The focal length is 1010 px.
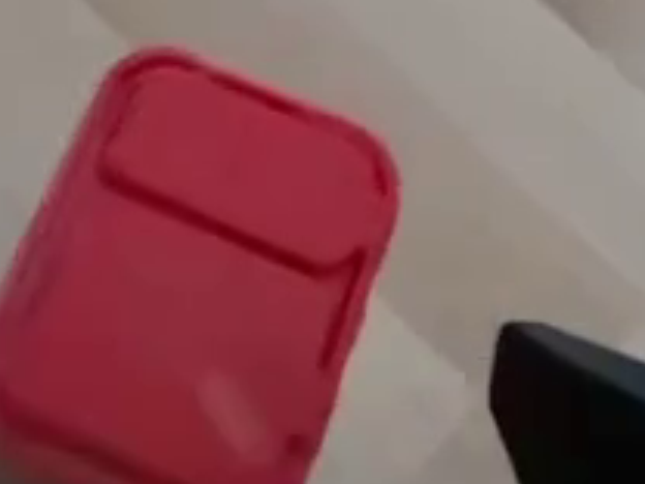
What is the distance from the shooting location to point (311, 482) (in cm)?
22.3

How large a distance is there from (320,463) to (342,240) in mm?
88

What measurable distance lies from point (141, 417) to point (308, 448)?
2.3 cm

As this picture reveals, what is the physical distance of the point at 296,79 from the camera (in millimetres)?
256

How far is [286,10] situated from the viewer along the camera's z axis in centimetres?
26.2

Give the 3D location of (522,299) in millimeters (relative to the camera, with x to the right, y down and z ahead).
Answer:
(44, 13, 251)

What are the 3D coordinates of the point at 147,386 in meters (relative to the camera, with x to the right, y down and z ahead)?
(-0.024, 0.019, 0.136)

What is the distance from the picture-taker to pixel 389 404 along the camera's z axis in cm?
23.3

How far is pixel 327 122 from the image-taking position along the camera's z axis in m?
0.16

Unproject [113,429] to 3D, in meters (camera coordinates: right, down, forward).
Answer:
(-0.028, 0.025, 0.133)

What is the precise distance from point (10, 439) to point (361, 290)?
53 millimetres

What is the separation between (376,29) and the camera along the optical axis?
26.7 cm

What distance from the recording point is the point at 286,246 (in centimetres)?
14.7

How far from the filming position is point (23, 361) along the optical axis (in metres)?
0.13

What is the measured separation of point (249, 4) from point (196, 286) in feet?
0.44

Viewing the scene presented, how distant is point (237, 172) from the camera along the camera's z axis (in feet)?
0.49

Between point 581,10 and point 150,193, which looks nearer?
point 150,193
